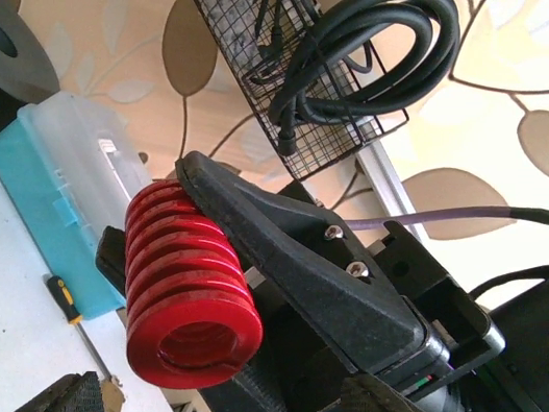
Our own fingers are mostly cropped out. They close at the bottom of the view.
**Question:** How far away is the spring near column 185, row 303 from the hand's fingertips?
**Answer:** 2.9 centimeters

